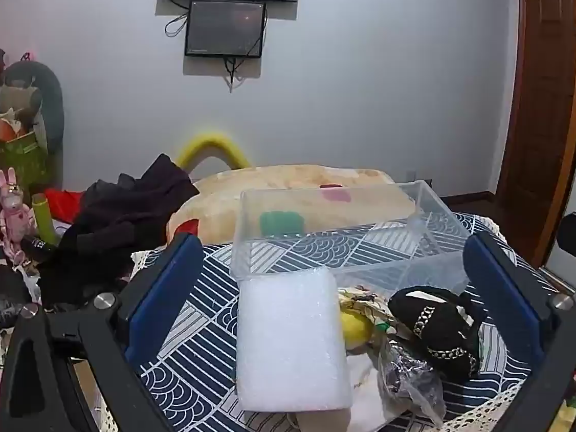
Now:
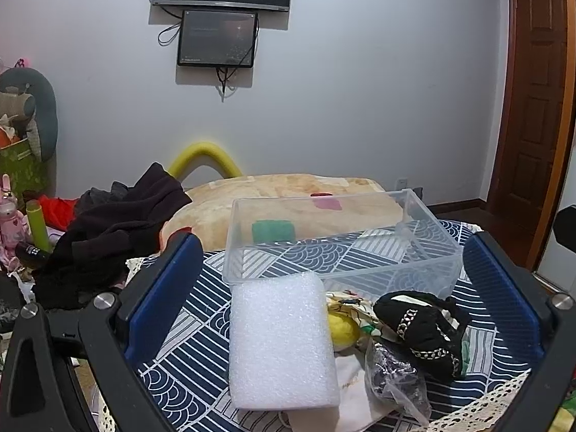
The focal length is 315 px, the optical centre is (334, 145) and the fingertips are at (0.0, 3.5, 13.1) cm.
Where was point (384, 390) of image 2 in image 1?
[400, 389]
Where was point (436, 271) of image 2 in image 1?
[449, 265]
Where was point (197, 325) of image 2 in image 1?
[203, 321]
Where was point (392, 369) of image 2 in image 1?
[407, 368]
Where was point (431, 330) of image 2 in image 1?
[448, 328]
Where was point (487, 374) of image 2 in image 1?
[501, 373]
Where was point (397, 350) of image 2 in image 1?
[412, 349]
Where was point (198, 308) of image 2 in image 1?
[205, 304]
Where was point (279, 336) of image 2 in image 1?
[289, 334]
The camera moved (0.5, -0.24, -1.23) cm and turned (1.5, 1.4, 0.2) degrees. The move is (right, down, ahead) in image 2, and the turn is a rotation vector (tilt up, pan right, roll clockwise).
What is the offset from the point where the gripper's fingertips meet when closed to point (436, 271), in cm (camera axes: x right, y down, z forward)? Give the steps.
In image 1: (449, 265)
Lens distortion: too large to triangulate
Depth: about 30.3 cm
Right of the camera: about 10.8 cm
Down from the camera: about 13.4 cm
From the fingertips = (right, down, depth) - fingertips = (10.8, 13.4, 30.3) - (0.0, 3.5, 13.1) = (10.8, 9.9, 17.2) cm
Between the fingers? no
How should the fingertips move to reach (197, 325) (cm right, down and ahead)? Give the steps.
In image 1: (203, 321)
Lens distortion: too large to triangulate
Depth: about 27.0 cm
Right of the camera: about -14.5 cm
Down from the camera: about 19.1 cm
From the fingertips = (right, down, depth) - fingertips = (-14.5, 19.1, 27.0) - (0.0, 3.5, 13.1) = (-14.5, 15.6, 13.9) cm
Between the fingers? no
